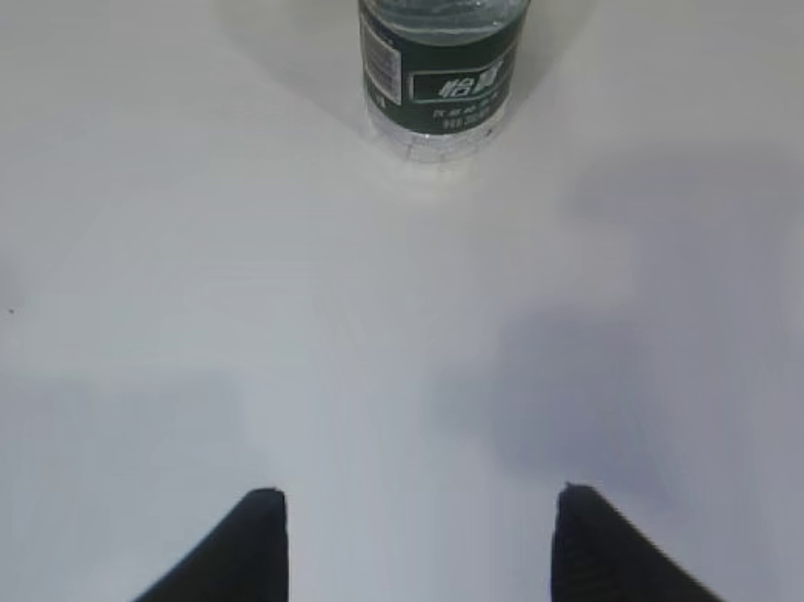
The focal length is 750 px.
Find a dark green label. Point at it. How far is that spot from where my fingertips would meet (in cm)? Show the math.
Where the fingertips would meet: pixel (420, 542), depth ~ 12.0 cm
Dark green label: pixel (437, 69), depth ~ 26.1 cm
Ahead = object depth - fingertip depth = 26.1 - 12.0 = 14.1 cm
Right of the fingertips ~ 0.8 cm
Down from the fingertips ~ -12.6 cm
Total distance = sqrt(ahead**2 + right**2 + down**2) = sqrt(14.1**2 + 0.8**2 + (-12.6)**2) = 18.9 cm
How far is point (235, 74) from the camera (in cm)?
34.0
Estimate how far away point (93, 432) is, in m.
0.29
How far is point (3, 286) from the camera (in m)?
0.31
